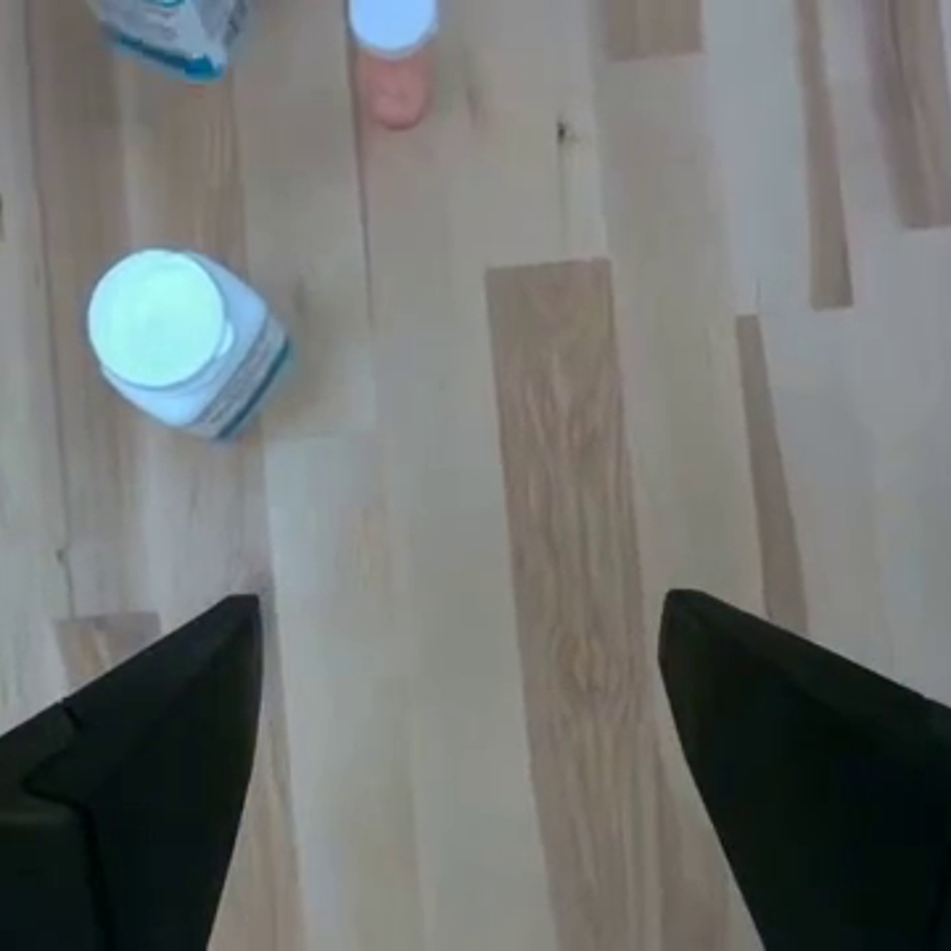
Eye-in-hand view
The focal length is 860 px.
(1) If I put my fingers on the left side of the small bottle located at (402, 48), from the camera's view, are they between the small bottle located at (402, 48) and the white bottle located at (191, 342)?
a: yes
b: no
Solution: a: yes
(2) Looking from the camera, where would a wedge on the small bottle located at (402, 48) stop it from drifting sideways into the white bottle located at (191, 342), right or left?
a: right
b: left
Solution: b: left
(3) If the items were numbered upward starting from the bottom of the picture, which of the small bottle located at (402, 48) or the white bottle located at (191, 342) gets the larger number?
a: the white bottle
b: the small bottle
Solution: b: the small bottle
